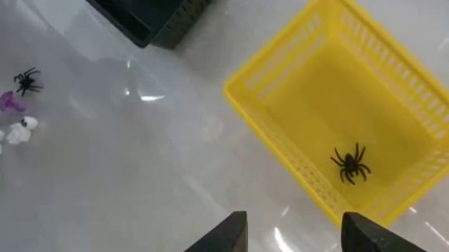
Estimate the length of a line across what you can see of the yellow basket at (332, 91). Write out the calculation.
Physical span ≈ 15.0 cm
Edges: (277, 35), (425, 192)
Span in pixels = sqrt((425 - 277)^2 + (192 - 35)^2) = 216 px
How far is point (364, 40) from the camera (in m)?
0.257
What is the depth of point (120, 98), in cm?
33.8
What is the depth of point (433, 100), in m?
0.238
